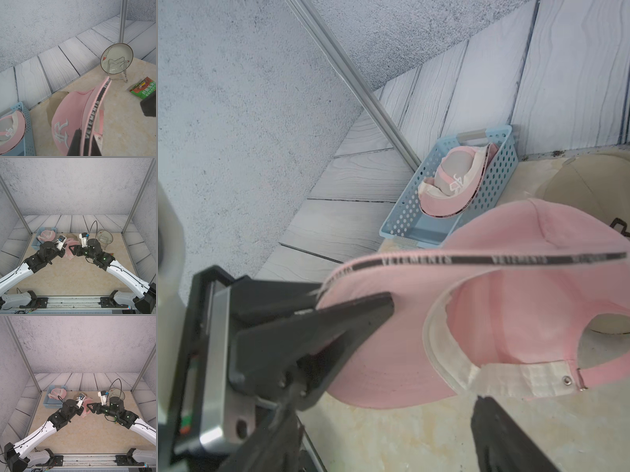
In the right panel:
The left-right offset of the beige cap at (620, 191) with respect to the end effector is 27.6 centimetres to the right.
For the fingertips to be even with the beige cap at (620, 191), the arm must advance 25.2 centimetres.
